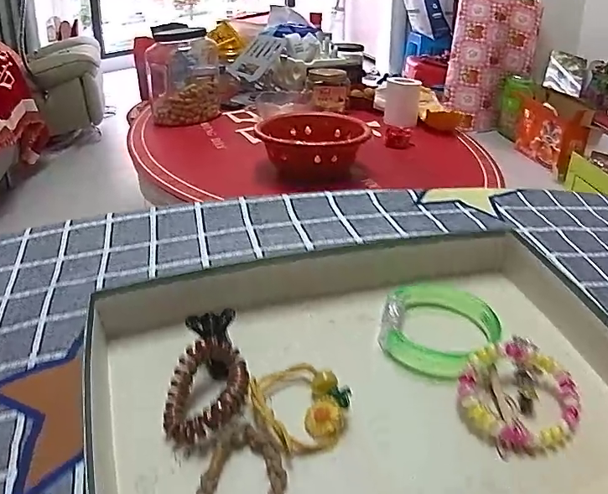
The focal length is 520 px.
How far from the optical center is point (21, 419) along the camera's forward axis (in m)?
0.244

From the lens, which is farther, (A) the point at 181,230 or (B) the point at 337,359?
(A) the point at 181,230

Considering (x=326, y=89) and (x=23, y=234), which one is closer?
(x=23, y=234)

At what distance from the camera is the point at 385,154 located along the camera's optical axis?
92.4cm

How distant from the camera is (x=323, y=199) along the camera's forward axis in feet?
1.551

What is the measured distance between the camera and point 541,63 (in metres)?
2.468

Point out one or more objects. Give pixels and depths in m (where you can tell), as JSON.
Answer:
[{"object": "red bowl", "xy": [310, 140]}, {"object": "brown coil tie", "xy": [203, 392]}, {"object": "green bangle", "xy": [439, 329]}, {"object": "flower", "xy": [322, 409], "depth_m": 0.237}, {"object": "pink-and-yellow bead bracelet", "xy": [518, 404]}]

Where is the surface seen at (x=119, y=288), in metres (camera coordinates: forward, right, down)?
(0.292, -0.108, 0.021)

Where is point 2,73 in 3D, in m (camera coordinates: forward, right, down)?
(1.725, -1.149, -0.765)

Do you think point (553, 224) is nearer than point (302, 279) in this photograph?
No

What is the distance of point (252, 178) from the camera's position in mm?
818

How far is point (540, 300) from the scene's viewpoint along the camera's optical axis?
0.331 m

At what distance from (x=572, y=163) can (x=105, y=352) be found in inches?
82.97

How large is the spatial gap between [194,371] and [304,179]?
0.579 metres

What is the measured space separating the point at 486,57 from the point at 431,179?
1.910 meters

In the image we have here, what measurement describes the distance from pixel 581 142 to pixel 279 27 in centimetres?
149.9

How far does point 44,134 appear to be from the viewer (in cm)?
209.9

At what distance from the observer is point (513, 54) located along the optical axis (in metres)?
2.393
